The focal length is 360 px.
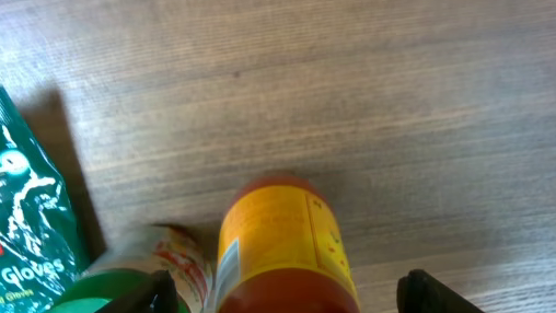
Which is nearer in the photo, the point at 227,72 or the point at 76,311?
the point at 76,311

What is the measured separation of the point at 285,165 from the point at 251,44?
0.075 metres

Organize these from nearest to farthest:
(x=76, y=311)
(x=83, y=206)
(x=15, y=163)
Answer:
(x=76, y=311) → (x=15, y=163) → (x=83, y=206)

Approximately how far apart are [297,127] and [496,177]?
0.134 m

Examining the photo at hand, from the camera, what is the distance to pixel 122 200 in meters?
0.223

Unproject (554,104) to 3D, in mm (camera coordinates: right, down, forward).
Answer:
(175, -33, 217)

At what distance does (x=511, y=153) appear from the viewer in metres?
0.221

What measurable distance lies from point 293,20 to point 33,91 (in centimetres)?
15.8

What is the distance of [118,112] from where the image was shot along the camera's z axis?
21.4 centimetres

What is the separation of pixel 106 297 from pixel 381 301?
172 millimetres

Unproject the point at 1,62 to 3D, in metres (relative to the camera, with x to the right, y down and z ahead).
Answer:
(-0.159, -0.054, 0.210)

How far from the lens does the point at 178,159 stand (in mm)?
219

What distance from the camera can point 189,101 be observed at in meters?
0.214

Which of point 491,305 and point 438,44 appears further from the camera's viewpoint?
point 491,305

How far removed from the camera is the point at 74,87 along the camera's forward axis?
8.35 inches

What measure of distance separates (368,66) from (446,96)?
5.2 cm

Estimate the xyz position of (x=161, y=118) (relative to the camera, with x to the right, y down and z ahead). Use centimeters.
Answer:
(-7.0, -2.2, 21.6)

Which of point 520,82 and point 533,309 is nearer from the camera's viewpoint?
point 520,82

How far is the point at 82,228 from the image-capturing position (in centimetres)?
22.4

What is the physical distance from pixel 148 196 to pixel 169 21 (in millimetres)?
105

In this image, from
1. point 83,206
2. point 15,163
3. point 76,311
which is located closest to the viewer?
point 76,311

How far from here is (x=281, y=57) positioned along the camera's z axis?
0.691 ft

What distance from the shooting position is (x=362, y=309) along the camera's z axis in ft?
0.779
